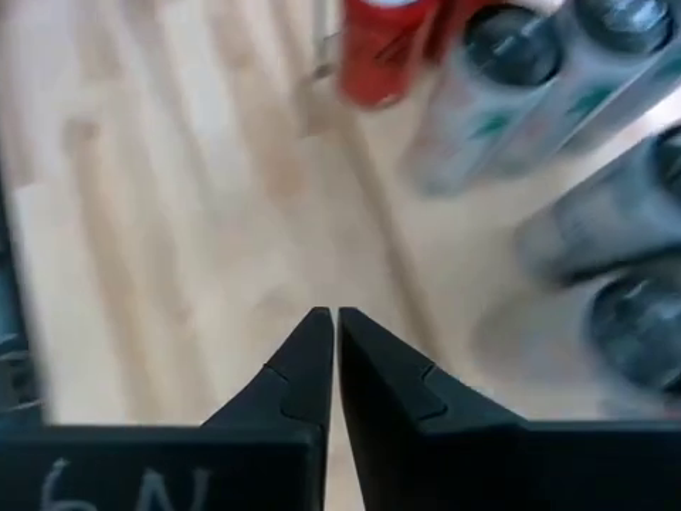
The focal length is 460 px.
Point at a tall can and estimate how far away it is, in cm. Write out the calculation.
Pixel: (504, 61)
Edges: (441, 77), (517, 124)
Size in the image = √((517 − 441)² + (124 − 77)²) = 89 px
Real size ≈ 4.8 cm
Distance = focal length × real size ÷ size in the image = 460 × 4.8 ÷ 89 = 24.8 cm
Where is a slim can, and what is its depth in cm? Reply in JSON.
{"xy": [617, 30], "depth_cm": 22.9}
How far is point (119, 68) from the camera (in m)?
0.470
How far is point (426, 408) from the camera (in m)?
0.062
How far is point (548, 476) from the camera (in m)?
0.036
